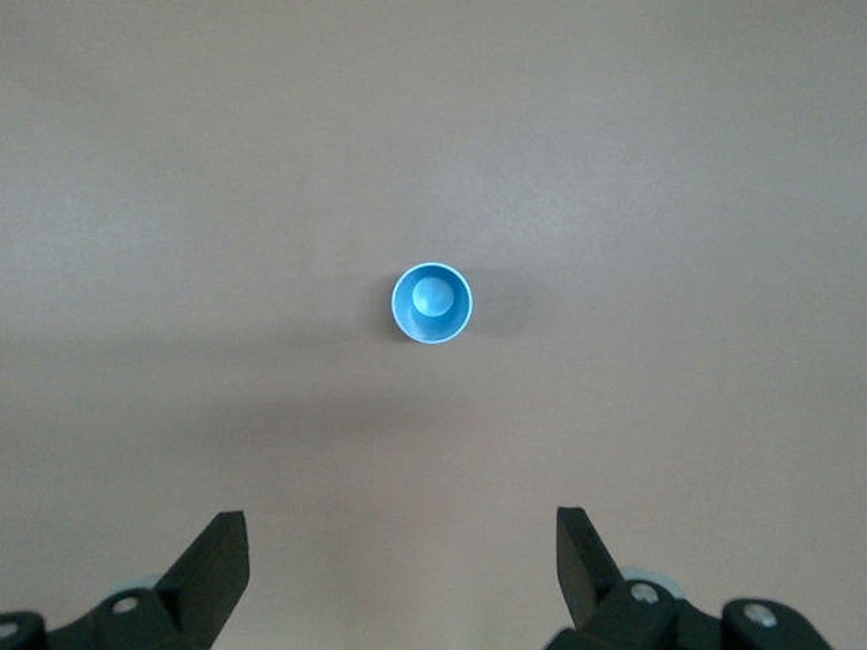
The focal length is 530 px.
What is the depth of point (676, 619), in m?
0.099
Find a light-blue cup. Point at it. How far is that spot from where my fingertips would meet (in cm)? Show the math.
Where the fingertips would meet: pixel (402, 517), depth ≈ 16.4 cm
Light-blue cup: pixel (431, 297), depth ≈ 60.3 cm
Forward = object depth - fingertip depth = 60.3 - 16.4 = 43.9 cm
Right of the fingertips ≈ 0.5 cm
Down from the fingertips ≈ -9.4 cm
Straight-line distance = sqrt(forward^2 + right^2 + down^2) = sqrt(43.9^2 + 0.5^2 + (-9.4)^2) = 44.9 cm
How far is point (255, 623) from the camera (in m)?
0.669
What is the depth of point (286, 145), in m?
0.587
